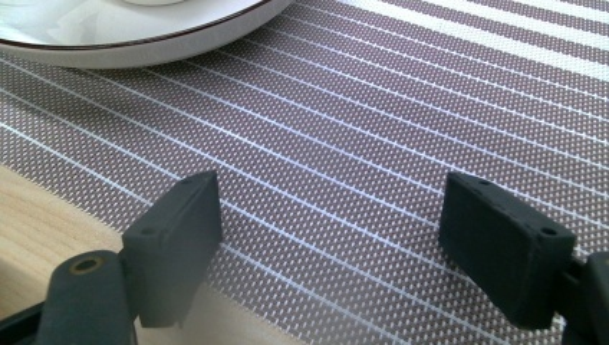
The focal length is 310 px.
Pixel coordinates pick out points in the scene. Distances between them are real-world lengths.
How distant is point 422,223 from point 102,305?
93 millimetres

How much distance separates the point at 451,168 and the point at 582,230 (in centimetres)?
4.6

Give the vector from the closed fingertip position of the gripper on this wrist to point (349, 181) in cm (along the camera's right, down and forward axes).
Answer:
(0.8, -0.3, 0.2)

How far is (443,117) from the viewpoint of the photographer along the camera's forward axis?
12.9 centimetres

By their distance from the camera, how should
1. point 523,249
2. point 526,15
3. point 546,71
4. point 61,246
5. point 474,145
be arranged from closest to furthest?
point 523,249 < point 61,246 < point 474,145 < point 546,71 < point 526,15

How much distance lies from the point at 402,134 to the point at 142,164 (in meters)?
0.10

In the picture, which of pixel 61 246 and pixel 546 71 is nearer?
pixel 61 246

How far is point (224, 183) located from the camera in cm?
11.4

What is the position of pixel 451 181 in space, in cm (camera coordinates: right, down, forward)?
(3.9, 0.3, 8.3)

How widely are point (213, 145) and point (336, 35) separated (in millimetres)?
84

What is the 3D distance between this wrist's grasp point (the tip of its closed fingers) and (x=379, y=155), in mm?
25

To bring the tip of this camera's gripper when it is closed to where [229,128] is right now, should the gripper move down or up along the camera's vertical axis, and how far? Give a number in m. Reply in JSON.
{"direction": "up", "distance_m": 0.024}

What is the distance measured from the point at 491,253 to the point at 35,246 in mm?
135

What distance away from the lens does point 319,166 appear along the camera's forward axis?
0.12m

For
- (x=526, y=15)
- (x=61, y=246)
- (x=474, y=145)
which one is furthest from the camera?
(x=526, y=15)

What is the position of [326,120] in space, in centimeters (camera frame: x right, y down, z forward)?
(0.9, -2.1, 12.8)

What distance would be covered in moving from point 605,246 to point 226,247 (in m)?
0.12

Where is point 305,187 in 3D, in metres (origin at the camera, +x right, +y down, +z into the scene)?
(0.001, 0.006, 0.113)

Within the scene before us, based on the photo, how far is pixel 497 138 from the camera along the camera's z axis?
12.4cm

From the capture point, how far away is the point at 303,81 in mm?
139

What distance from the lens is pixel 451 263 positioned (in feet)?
0.33

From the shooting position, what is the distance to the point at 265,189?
113mm

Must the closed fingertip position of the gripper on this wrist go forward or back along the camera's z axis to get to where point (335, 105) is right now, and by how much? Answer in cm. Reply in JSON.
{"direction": "forward", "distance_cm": 2.0}

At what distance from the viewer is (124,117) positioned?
0.13 m

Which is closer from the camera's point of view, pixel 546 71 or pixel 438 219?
pixel 438 219

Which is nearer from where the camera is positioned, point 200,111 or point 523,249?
point 523,249

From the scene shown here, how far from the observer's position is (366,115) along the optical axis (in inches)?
5.10
